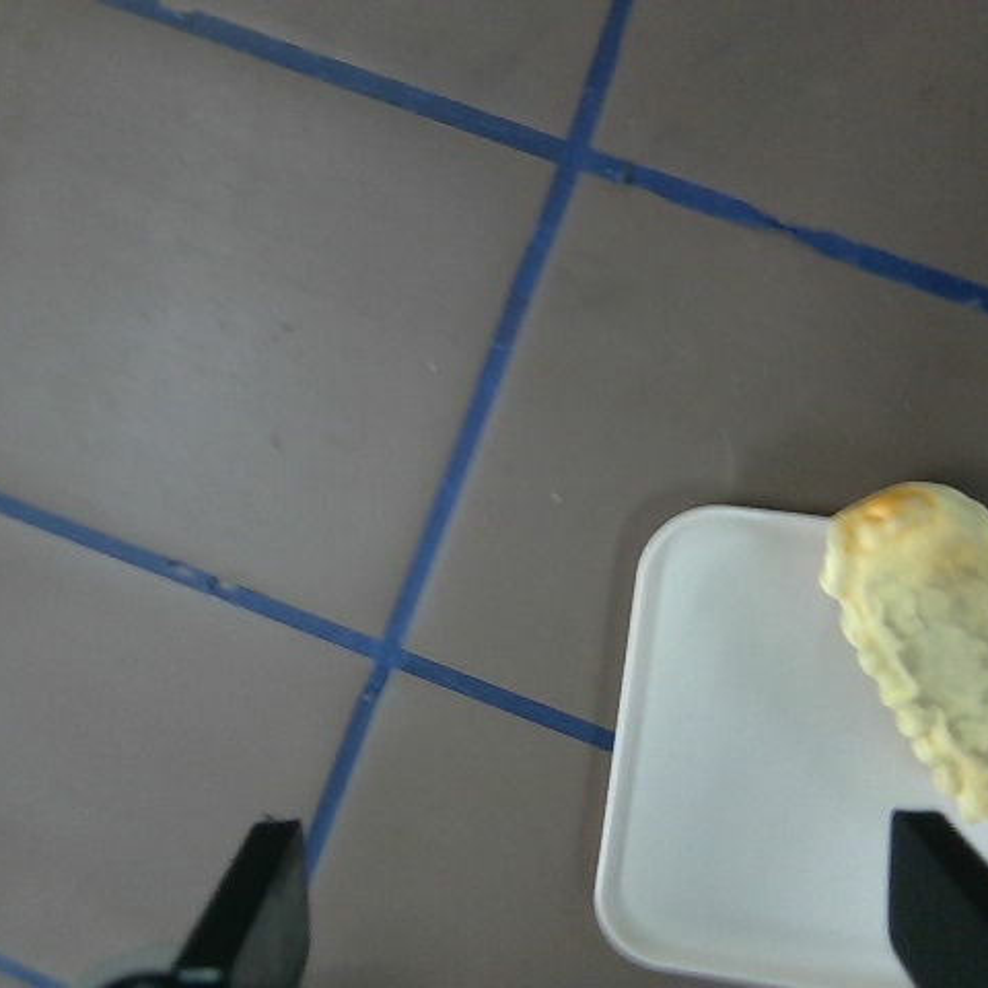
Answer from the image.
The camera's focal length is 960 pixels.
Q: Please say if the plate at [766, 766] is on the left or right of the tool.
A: Right.
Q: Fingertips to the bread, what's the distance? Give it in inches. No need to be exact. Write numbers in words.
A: Ten inches.
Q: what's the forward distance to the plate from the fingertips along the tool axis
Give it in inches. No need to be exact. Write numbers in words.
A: Ten inches.
